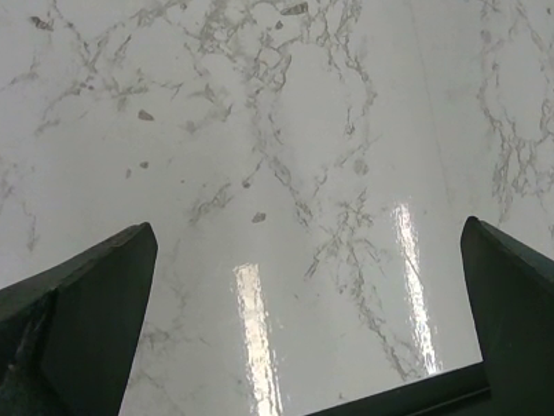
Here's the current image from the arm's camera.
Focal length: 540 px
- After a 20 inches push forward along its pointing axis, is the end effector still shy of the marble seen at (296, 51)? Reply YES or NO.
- NO
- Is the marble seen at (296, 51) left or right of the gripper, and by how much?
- Left by 0.4 inches
